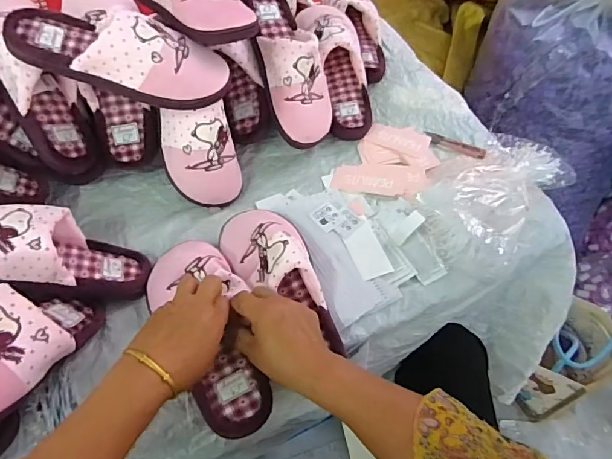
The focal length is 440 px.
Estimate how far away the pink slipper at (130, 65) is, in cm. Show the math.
Opposite edges: (7, 15), (228, 89)
Actual size across the view ≈ 27.3 cm
Size in the image = √((228 − 7)² + (89 − 15)²) = 233 px
Depth = focal length × actual size / size in the image = 440 × 27.3 / 233 = 51.6 cm
